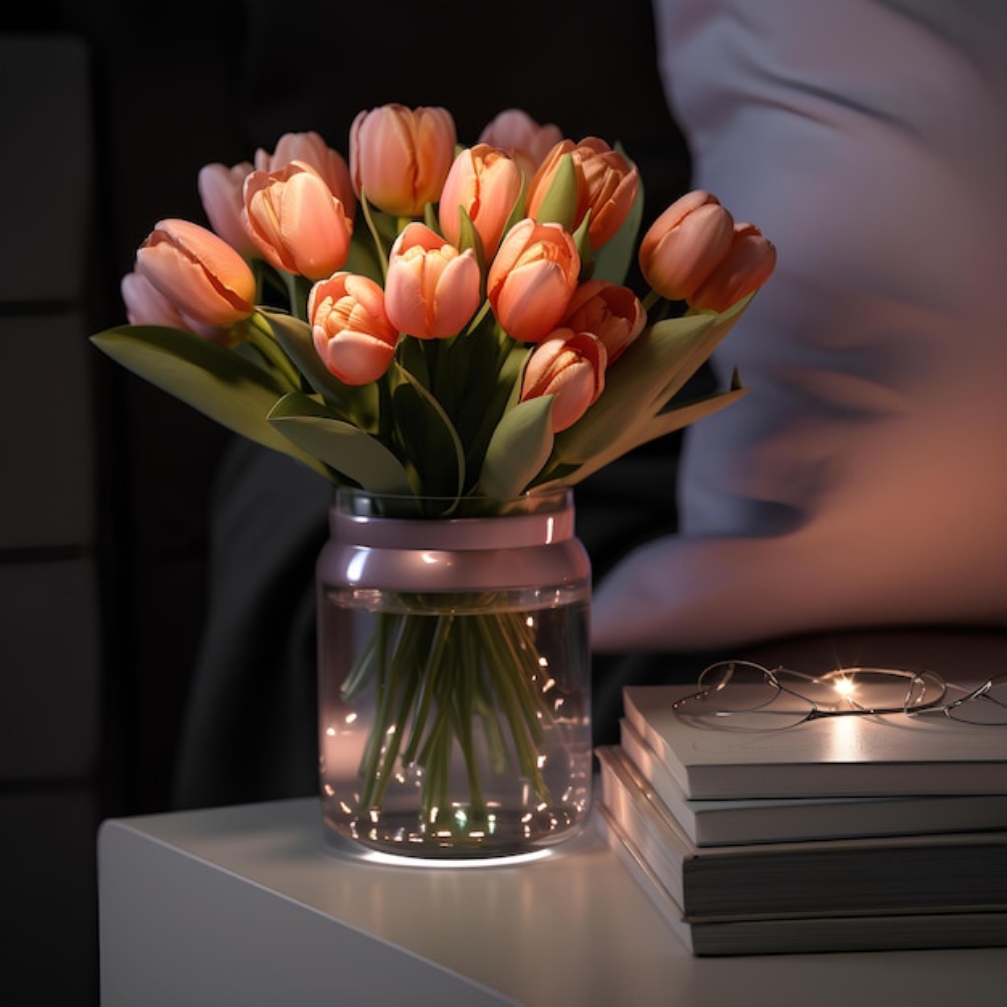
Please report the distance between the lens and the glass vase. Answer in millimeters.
1129 mm

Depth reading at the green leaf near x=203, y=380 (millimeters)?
1128 mm

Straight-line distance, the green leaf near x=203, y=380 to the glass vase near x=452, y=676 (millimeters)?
179 mm

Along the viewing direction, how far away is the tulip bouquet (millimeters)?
1059 mm

